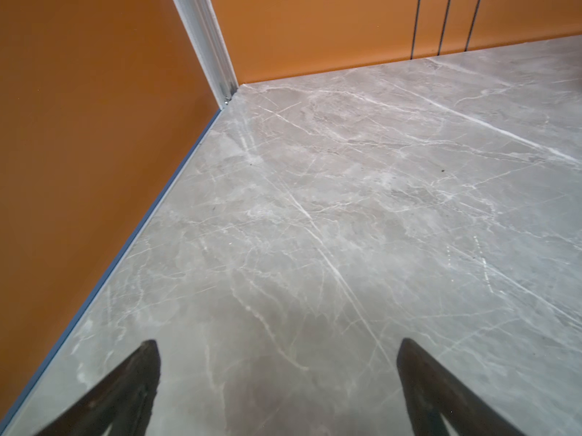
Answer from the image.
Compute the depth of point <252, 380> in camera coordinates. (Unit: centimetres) 16.2 centimetres.
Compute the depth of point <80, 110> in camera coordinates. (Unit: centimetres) 26.1 centimetres.
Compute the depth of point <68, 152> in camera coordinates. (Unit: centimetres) 25.3 centimetres.
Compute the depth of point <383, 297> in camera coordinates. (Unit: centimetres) 17.5 centimetres.
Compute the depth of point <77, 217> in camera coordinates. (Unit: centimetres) 26.5 centimetres.
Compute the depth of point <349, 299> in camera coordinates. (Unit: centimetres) 17.9 centimetres.
